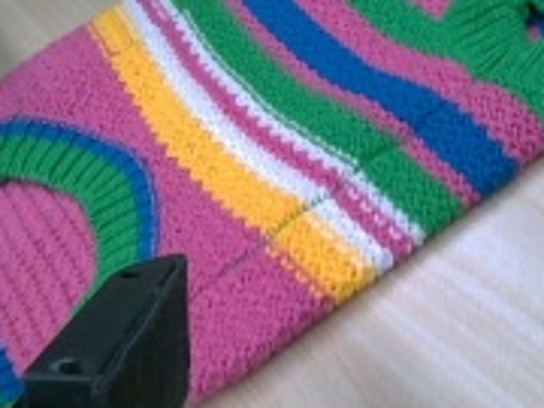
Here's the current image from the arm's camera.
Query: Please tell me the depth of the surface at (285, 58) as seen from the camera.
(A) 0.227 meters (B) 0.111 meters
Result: A
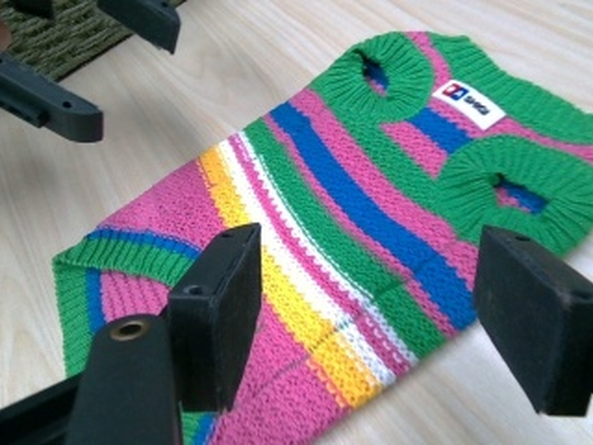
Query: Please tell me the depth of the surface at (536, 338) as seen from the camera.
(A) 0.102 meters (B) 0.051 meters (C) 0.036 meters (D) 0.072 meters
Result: D
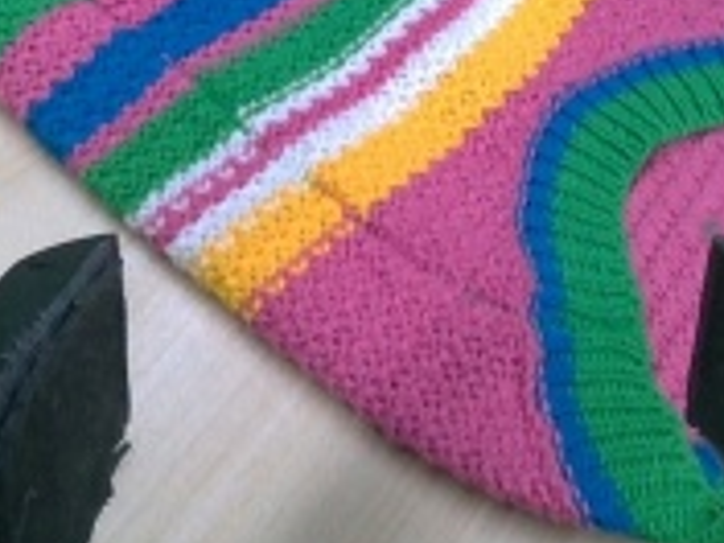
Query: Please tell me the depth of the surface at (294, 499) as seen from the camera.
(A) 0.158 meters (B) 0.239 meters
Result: A
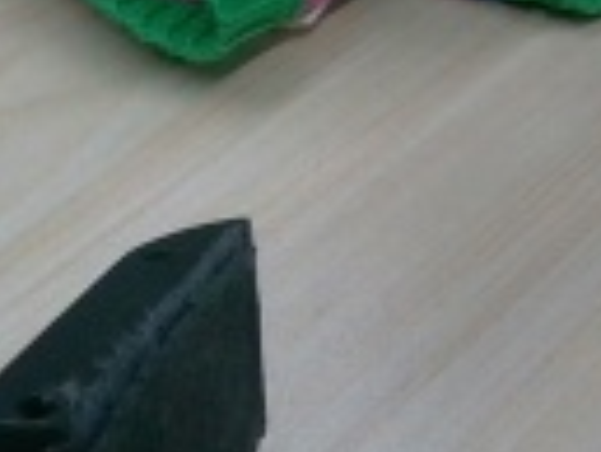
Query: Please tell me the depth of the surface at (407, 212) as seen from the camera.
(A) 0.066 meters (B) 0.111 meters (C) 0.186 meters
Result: C
